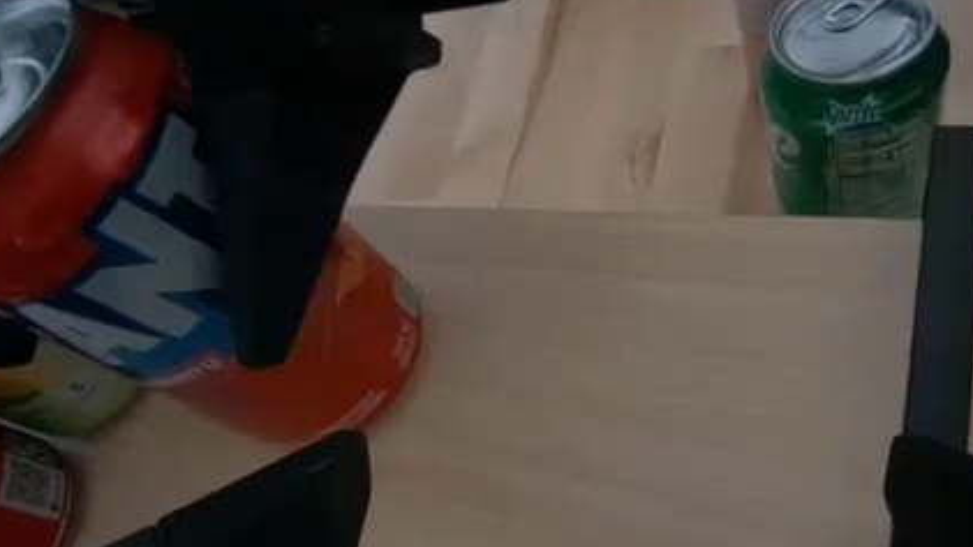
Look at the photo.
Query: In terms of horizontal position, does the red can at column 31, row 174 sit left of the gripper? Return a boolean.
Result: True
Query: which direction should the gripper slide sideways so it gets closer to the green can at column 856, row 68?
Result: Right.
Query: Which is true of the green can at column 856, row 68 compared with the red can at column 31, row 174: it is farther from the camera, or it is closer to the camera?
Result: Farther.
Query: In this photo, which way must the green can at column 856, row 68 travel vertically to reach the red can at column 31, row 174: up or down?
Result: Down.
